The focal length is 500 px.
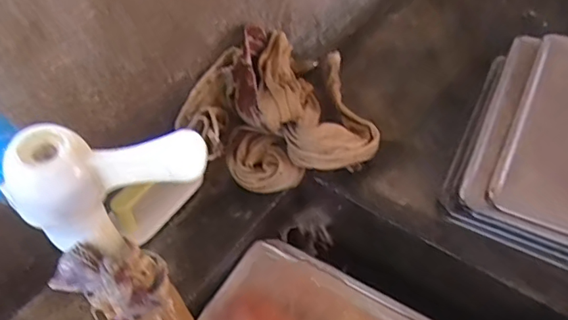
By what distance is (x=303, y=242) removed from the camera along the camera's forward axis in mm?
677

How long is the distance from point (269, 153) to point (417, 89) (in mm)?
270

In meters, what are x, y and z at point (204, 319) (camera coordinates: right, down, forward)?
(-0.085, 0.170, 0.532)

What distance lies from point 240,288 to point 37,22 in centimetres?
33.7

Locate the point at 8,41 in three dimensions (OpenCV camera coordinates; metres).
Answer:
(-0.217, -0.093, 0.390)

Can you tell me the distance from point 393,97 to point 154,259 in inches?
23.48

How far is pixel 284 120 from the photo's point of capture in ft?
1.873

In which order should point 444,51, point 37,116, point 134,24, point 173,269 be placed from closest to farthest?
point 37,116
point 134,24
point 173,269
point 444,51

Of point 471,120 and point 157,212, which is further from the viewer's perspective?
point 471,120

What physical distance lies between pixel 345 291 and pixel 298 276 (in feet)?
0.186

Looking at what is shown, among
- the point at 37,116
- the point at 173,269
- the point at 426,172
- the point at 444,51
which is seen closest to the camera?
the point at 37,116

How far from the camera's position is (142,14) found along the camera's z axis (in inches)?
19.58

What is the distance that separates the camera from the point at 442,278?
1.966 feet

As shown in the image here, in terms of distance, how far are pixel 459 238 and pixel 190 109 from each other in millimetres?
357

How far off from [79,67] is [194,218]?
9.00 inches

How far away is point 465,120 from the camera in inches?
27.06

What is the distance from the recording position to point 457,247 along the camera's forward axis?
1.899ft

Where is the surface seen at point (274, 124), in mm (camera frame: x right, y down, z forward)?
(-11, -41, 574)

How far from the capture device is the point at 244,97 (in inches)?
24.04

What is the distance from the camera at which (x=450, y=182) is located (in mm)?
618

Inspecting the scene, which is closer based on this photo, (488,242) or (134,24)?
(134,24)

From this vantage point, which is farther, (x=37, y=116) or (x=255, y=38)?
(x=255, y=38)

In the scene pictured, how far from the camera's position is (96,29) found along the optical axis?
0.457m
